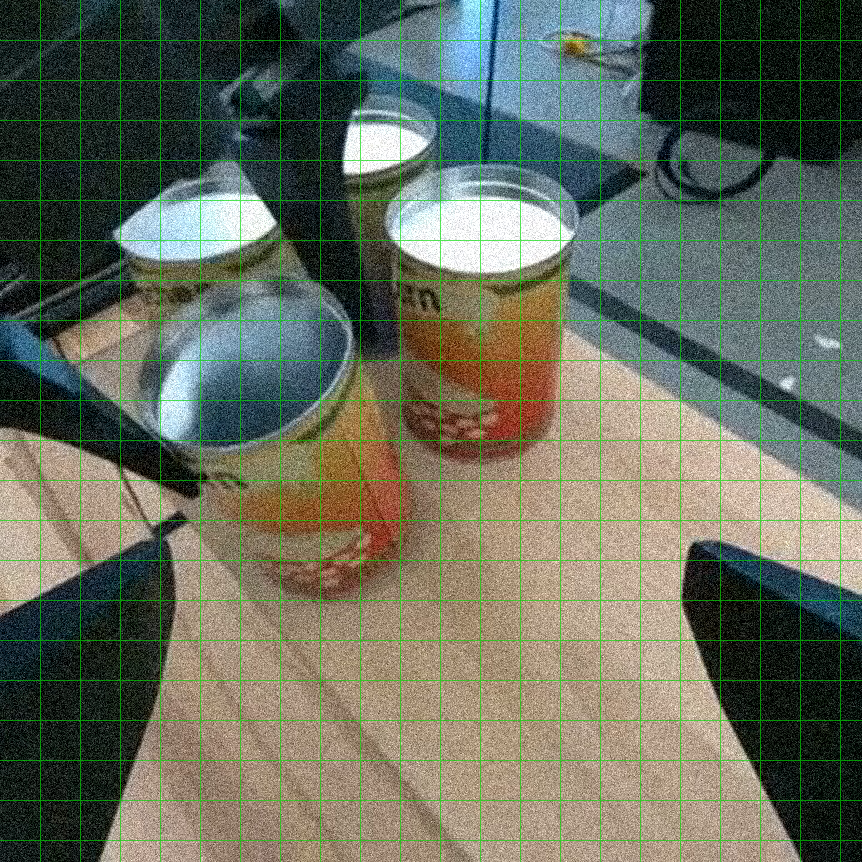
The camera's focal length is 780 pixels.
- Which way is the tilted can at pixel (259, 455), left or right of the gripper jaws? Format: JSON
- {"result": "left"}
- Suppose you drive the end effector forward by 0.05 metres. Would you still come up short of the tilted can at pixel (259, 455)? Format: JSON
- {"result": true}
